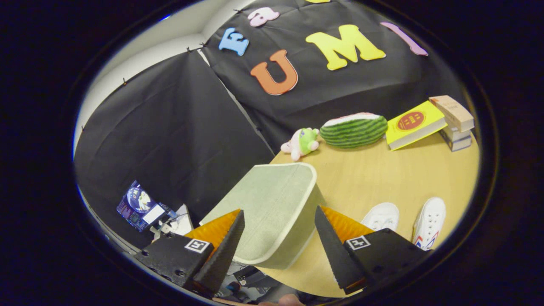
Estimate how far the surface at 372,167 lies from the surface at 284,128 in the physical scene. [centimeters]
About 71.6 cm, straight-line.
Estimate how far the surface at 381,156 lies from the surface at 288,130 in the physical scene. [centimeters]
About 69.9 cm, straight-line.
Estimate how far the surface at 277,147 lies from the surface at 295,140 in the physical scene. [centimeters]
About 47.8 cm, straight-line.
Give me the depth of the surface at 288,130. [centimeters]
It's 98.4 cm away.
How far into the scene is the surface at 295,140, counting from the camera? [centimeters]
67.9 cm or so.
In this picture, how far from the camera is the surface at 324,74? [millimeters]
The camera is 584 mm from the surface at 324,74.
